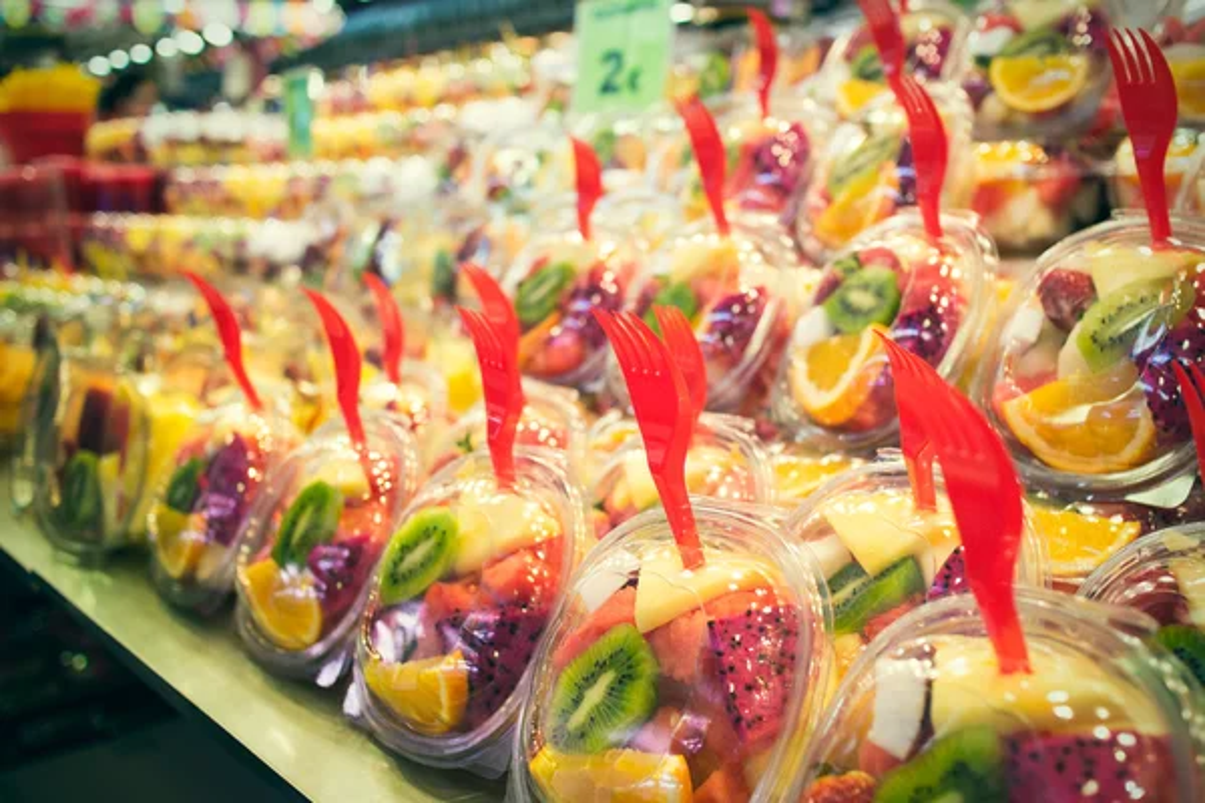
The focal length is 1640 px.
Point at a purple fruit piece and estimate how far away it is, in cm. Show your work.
Pixel: (756, 667)
Opposite edges: (754, 743), (756, 601)
Size in the image = √((756 - 754)² + (743 - 601)²) = 142 px
Physical size ≈ 4.9 cm
Depth = focal length × physical size / size in the image = 1640 × 4.9 / 142 = 56.6 cm
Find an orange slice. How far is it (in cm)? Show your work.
Pixel: (1085, 422)
Opposite edges: (1005, 418), (1153, 426)
Size in the image = √((1153 - 1005)² + (426 - 418)²) = 148 px
Physical size ≈ 5.9 cm
Depth = focal length × physical size / size in the image = 1640 × 5.9 / 148 = 65.4 cm
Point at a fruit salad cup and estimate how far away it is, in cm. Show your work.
Pixel: (464, 609)
Opposite edges: (412, 757), (525, 452)
Size in the image = √((525 - 412)² + (757 - 452)²) = 325 px
Physical size ≈ 13.5 cm
Depth = focal length × physical size / size in the image = 1640 × 13.5 / 325 = 68.1 cm
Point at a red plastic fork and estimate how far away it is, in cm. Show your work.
Pixel: (977, 502)
Opposite edges: (912, 354), (1025, 671)
Size in the image = √((1025 - 912)² + (671 - 354)²) = 337 px
Physical size ≈ 10.5 cm
Depth = focal length × physical size / size in the image = 1640 × 10.5 / 337 = 51.1 cm
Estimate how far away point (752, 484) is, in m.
0.73
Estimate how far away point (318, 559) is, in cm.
76.4
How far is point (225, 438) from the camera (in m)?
0.90
